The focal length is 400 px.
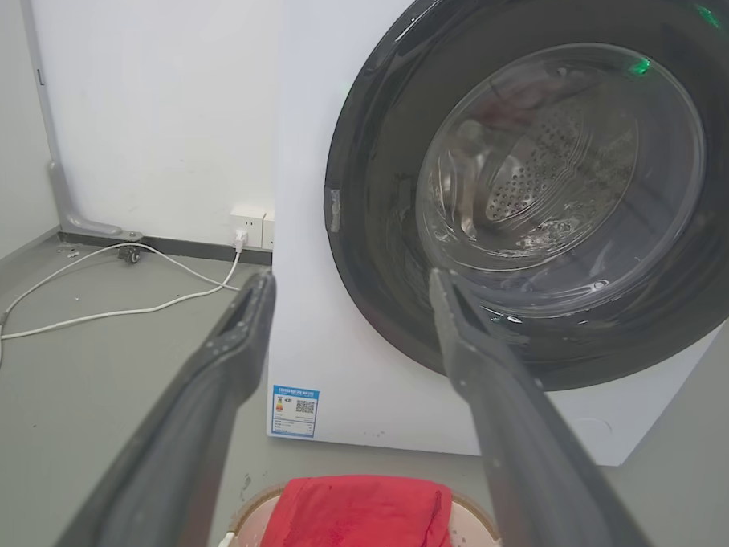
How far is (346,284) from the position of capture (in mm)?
461

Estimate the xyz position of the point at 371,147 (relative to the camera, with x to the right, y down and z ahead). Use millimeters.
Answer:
(7, -125, 384)

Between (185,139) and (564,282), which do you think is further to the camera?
(185,139)

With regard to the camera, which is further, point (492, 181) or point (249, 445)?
point (249, 445)

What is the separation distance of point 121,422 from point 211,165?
67.0 cm

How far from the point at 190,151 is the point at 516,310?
0.929m

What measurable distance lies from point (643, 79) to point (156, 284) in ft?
3.653

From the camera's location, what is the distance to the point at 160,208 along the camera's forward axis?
3.716 feet

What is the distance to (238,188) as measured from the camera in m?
1.099

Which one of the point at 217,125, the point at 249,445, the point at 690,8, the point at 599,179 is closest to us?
the point at 690,8

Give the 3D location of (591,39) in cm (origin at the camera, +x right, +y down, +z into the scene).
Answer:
(20.6, -21.3, 34.3)

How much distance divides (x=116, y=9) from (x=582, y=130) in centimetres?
102.0

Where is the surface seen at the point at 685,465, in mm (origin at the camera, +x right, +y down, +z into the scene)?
(615, 369, 747)

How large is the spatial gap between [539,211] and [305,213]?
28.3 cm

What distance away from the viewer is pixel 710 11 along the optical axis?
0.311 metres

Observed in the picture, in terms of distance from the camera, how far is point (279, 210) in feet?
1.466

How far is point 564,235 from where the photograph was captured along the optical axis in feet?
1.632

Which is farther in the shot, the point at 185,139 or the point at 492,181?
the point at 185,139

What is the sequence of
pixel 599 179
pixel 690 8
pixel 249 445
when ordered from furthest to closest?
pixel 249 445
pixel 599 179
pixel 690 8

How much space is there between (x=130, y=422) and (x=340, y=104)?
2.097 feet

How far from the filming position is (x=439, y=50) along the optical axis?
34.0 centimetres

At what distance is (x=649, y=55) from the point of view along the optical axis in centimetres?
34.6

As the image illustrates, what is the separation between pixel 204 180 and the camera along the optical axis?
3.562ft
